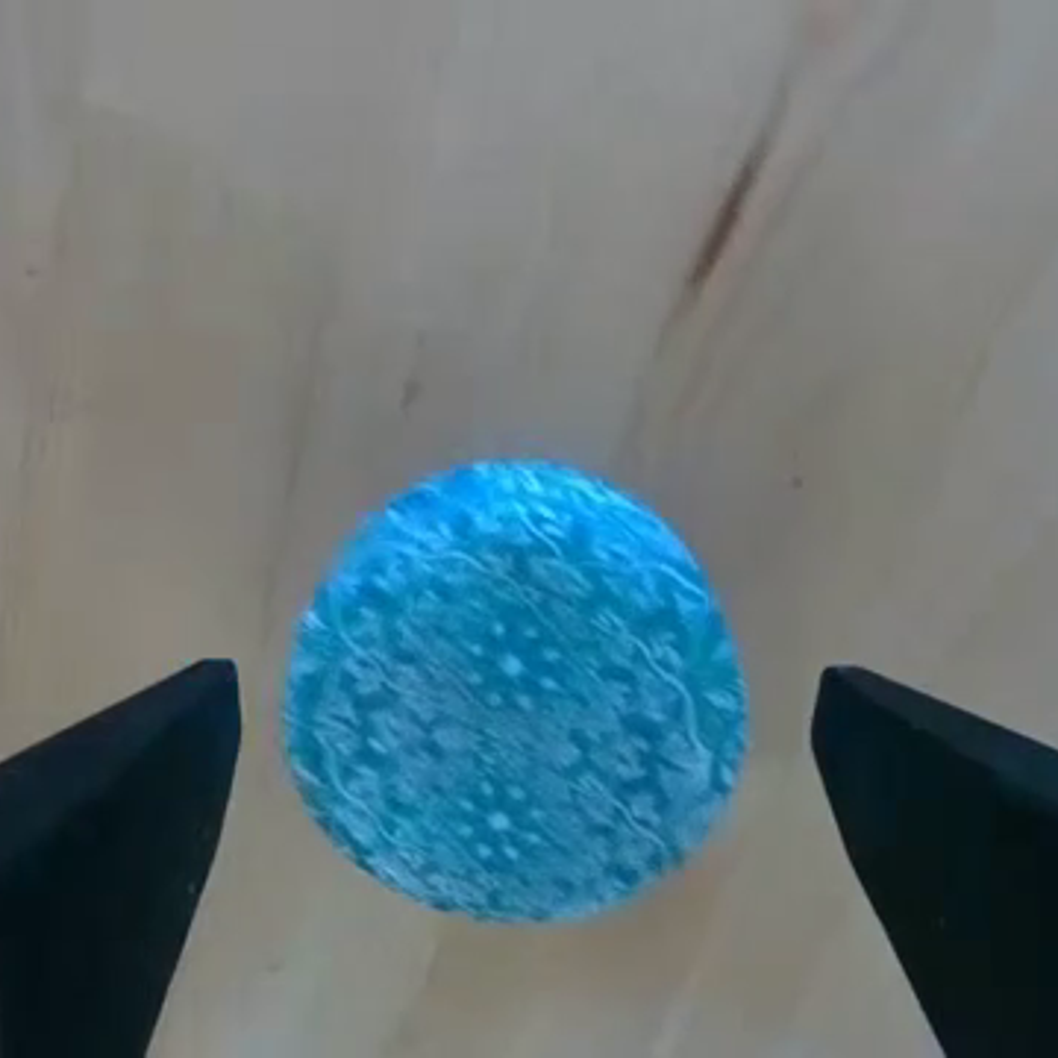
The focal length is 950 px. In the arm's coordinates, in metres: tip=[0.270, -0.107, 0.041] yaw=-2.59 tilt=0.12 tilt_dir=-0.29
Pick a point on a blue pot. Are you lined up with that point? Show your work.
Blue pot: pixel (515, 692)
Going straight down, the gripper lands at: (523, 692)
Error right in the picture ≈ -0.001 m
Error up in the picture ≈ 0.000 m
Picture right, in the arm's axes = (cos(yaw), sin(yaw)) = (cos(-2.59), sin(-2.59)) = (-0.852, -0.524)
Picture up, in the arm's axes = (-sin(yaw), cos(yaw)) = (0.524, -0.852)
Move = error right · picture right + error up · picture up = -0.001 · (-0.852, -0.524) + 0.000 · (0.524, -0.852) = (0.001, 0.001) m
Goal = tip + move = (0.270, -0.107) + (0.001, 0.001) = (0.271, -0.106) m
Length of the move = √(0.001² + 0.001²) = 0.001 m
Lined up (within 0.02 m)? 0.001 < 0.02, so yes
